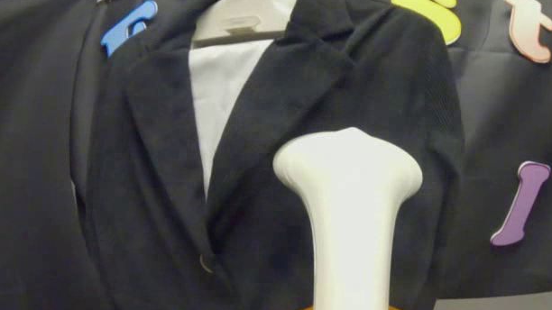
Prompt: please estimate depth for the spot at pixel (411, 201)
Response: Close to 221 millimetres.

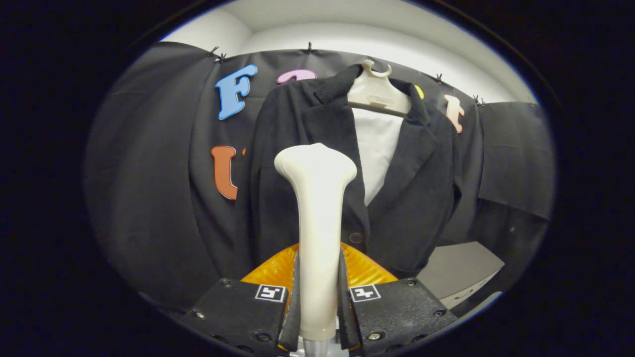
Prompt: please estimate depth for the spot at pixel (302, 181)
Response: Close to 130 millimetres.

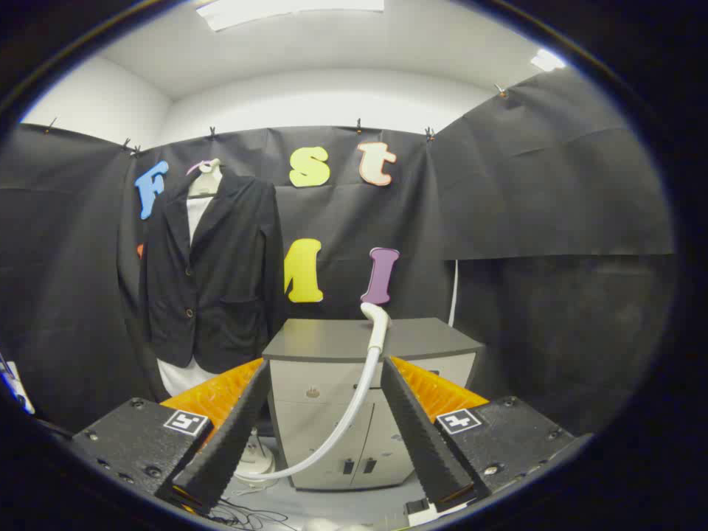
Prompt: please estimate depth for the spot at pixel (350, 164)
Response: Close to 1078 millimetres.

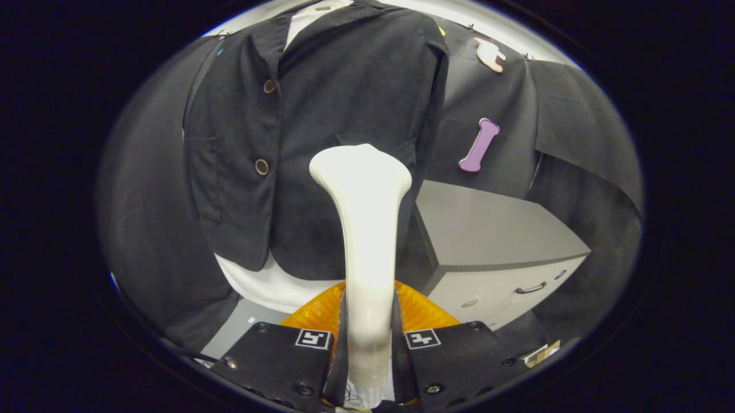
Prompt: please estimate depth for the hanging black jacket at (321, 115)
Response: Close to 182 millimetres.

